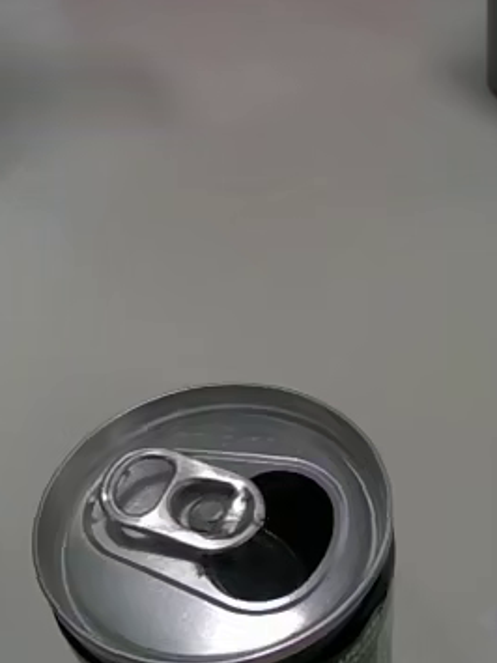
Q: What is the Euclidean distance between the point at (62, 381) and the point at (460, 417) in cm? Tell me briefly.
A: 15.0cm
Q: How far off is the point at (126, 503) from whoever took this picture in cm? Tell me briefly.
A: 10.4cm, roughly.
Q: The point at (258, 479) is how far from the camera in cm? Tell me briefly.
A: Estimated at 10.6cm.
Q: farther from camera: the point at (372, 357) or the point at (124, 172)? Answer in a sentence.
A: That's the point at (124, 172).
